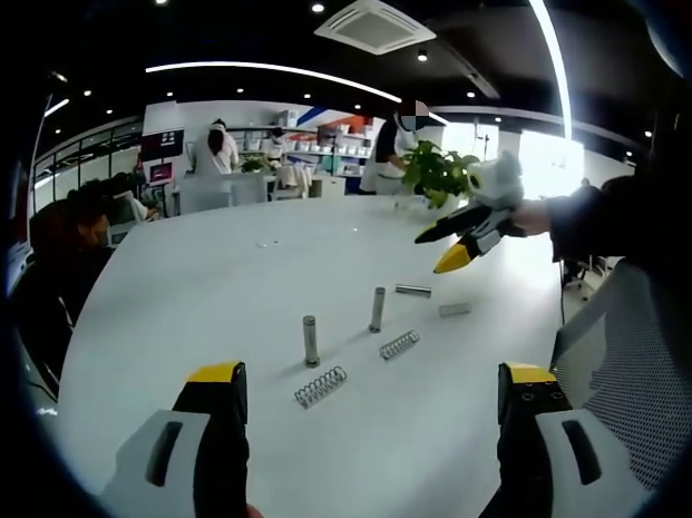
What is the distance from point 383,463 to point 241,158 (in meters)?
3.788

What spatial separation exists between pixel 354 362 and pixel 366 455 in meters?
0.107

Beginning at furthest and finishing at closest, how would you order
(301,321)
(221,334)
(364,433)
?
(301,321)
(221,334)
(364,433)

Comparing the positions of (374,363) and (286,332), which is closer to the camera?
(374,363)

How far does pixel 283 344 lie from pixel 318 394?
80 mm

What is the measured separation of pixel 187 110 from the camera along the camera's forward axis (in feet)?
8.124

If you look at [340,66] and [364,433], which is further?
[340,66]

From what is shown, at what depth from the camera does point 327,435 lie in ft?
0.496

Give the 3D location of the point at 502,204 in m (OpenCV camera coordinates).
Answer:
(0.213, -0.077, 0.266)

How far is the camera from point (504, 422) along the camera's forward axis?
2.34 inches

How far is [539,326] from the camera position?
0.909 feet

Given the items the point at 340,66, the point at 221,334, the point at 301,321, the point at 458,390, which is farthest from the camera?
the point at 340,66

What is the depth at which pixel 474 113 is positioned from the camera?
330.5 cm

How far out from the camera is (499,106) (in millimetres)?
2747

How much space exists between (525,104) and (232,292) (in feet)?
14.966

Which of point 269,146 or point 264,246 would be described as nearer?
point 264,246

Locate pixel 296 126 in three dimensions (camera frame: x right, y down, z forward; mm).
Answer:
(-857, -2235, 3468)

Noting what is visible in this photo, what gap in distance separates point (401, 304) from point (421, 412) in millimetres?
186

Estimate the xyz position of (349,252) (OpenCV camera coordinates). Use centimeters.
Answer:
(0.8, -1.5, 53.5)

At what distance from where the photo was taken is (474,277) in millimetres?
442

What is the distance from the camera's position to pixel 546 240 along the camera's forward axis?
2.991 ft

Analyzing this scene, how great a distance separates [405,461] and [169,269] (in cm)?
50.7

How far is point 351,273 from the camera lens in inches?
17.10
